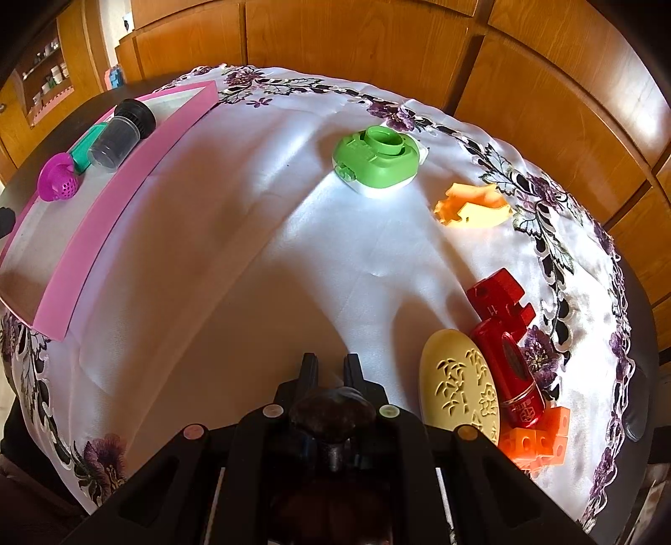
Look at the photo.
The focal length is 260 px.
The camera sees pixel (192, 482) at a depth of 1.8 inches.
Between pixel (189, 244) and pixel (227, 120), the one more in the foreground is pixel (189, 244).
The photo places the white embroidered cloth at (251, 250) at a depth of 5.6 inches.
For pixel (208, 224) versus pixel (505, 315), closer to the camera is pixel (505, 315).
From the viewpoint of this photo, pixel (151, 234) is 5.5 inches away.
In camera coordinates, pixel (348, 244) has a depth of 6.0 inches.
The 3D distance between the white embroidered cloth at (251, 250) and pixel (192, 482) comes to 4.8 inches.
